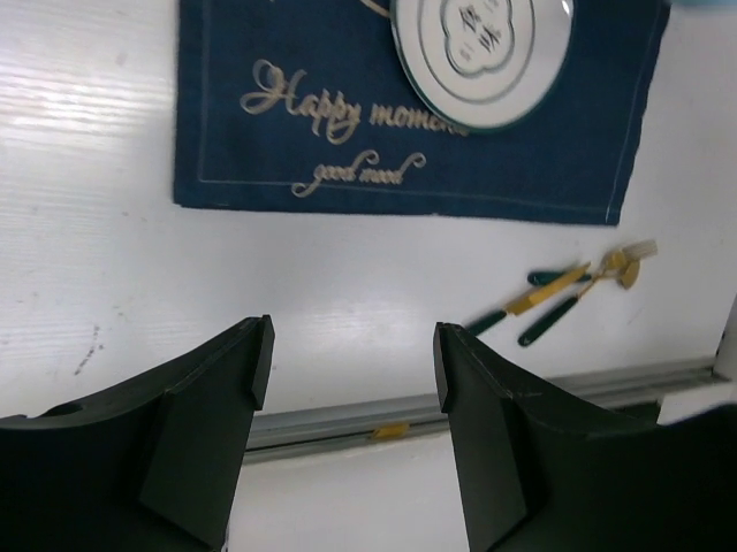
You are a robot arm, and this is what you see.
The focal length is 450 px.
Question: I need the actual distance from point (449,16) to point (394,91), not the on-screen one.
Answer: Approximately 7.4 cm.

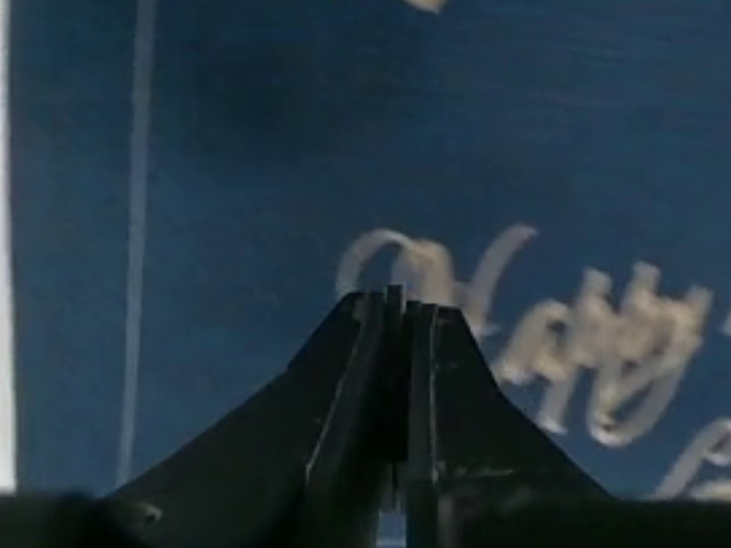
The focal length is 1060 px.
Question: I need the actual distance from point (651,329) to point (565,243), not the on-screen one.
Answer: Approximately 3.5 cm.

